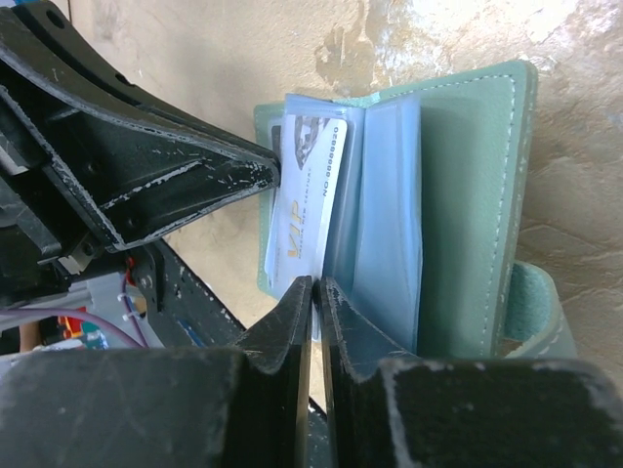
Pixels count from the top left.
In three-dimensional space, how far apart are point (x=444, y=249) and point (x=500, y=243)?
0.7 inches
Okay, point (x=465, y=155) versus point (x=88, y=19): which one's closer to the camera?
point (x=465, y=155)
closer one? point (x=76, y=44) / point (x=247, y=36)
point (x=76, y=44)
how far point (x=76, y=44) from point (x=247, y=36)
3.1 inches
